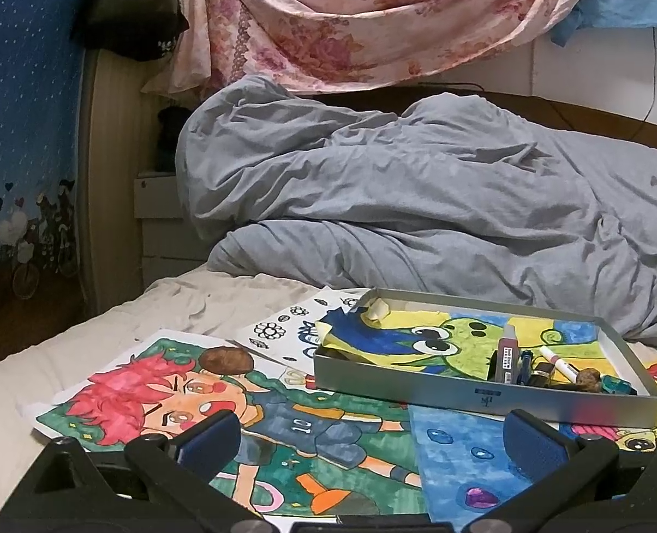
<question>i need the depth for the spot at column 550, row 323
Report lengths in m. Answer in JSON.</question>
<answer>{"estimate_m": 0.526}</answer>
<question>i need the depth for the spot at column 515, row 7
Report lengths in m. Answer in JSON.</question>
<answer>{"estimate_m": 1.083}</answer>
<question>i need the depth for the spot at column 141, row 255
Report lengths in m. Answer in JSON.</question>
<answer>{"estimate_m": 1.284}</answer>
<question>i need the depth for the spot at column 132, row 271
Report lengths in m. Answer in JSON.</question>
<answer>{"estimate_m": 1.248}</answer>
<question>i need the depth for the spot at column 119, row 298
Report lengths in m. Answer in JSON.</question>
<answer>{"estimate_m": 1.200}</answer>
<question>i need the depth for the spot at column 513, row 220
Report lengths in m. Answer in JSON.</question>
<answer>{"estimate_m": 0.624}</answer>
